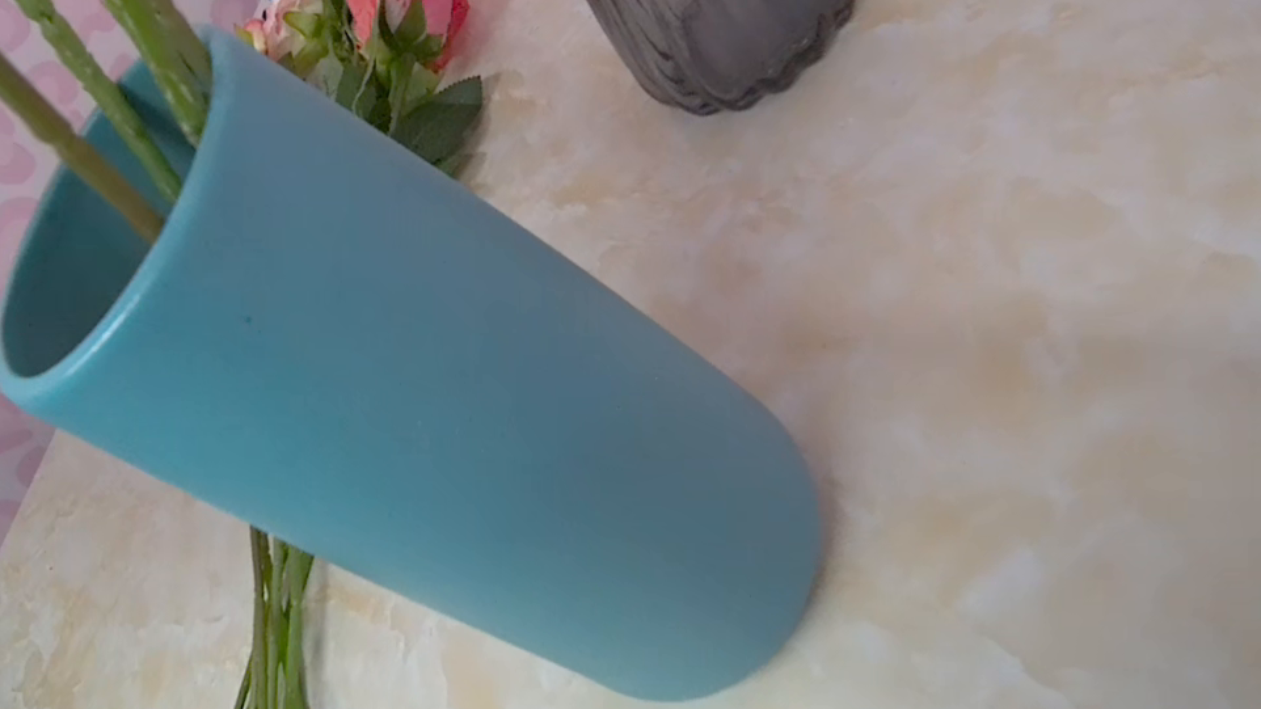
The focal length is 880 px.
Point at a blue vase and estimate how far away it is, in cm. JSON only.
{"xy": [416, 379], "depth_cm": 16.1}
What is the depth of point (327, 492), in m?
0.16
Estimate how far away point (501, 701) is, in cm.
32.0
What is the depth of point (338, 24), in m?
0.55
